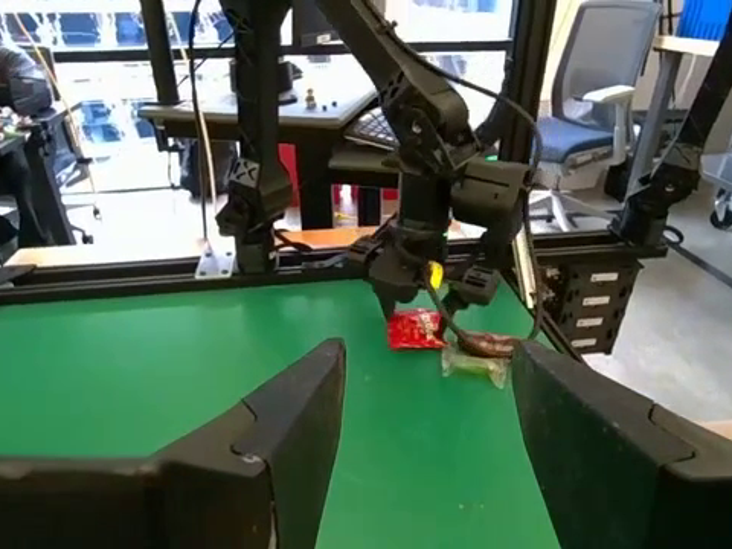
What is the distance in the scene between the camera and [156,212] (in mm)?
2853

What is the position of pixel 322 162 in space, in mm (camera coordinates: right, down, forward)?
(-89, -229, 1012)

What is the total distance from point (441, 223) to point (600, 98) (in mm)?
2166

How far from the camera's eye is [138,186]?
10.642ft

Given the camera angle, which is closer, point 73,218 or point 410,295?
point 410,295

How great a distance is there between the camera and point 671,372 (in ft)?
5.760

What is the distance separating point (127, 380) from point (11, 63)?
1997 mm

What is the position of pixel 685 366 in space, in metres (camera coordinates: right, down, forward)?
(1.171, 0.338, 1.789)

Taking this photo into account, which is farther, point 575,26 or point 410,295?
point 575,26

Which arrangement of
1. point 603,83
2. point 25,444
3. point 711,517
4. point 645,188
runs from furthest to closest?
point 603,83
point 645,188
point 25,444
point 711,517

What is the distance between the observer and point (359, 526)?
387 mm

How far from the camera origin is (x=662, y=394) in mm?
1664

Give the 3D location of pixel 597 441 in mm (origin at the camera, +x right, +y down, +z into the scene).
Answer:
(33, 24, 70)

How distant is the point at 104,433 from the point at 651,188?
0.774 meters

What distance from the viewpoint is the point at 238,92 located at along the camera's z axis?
23.03 inches

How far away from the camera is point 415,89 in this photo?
1.498ft

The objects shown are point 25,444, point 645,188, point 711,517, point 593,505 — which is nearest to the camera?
point 711,517

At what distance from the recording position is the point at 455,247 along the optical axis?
0.782 m

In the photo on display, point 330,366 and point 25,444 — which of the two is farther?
point 25,444

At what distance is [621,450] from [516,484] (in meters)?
0.402

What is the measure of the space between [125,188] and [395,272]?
10.413 feet

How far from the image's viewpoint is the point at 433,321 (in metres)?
0.600

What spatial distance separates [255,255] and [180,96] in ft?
2.005
